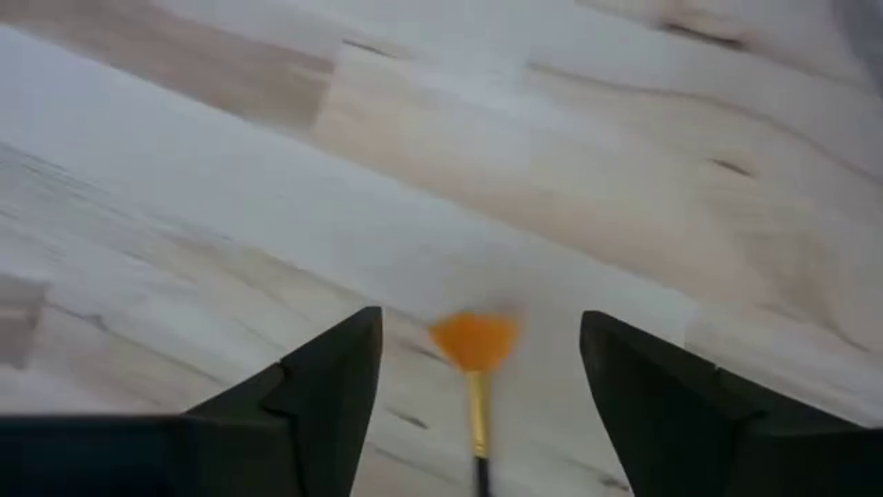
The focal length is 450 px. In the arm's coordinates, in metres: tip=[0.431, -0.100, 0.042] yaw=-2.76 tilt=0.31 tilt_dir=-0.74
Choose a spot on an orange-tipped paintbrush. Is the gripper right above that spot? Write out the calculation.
Orange-tipped paintbrush: pixel (475, 362)
Going straight down, the gripper lands at: (492, 292)
Offset right in the image ~ -0.006 m
Offset up in the image ~ -0.027 m
Image right, in the arm's axes = (cos(yaw), sin(yaw)) = (cos(-2.76), sin(-2.76)) = (-0.928, -0.372)
Image up, in the arm's axes = (-sin(yaw), cos(yaw)) = (0.372, -0.928)
Move = offset right * image right + offset up * image up = -0.006 * (-0.928, -0.372) + (-0.027) * (0.372, -0.928) = (-0.004, 0.027) m
Target = tip + move = (0.431, -0.100) + (-0.004, 0.027) = (0.427, -0.073) m
Length of the move = sqrt((-0.004)**2 + 0.027**2) = 0.027 m
Lined up (within 0.02 m)? 0.027 >= 0.02, so no
